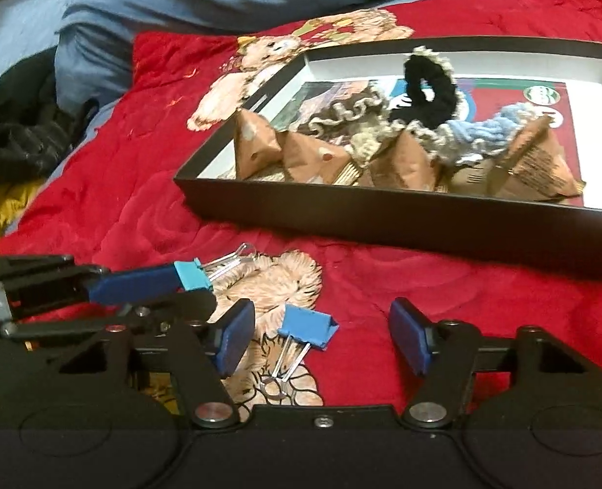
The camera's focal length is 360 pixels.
**Question:** Depth to the blue binder clip seen at (307,332), please. Report lengths in centimetres.
**Answer:** 16.7 centimetres.

**Question:** In three-dimensional space, how far apart are the surface at (164,90) and the surface at (346,343)? Report lengths in centimetres.
**Answer:** 53.9 centimetres.

**Question:** Give the pixel coordinates of the red blanket.
**Answer:** (495,300)

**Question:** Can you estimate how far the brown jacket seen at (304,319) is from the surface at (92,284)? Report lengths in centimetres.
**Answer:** There isn't a brown jacket in this view.

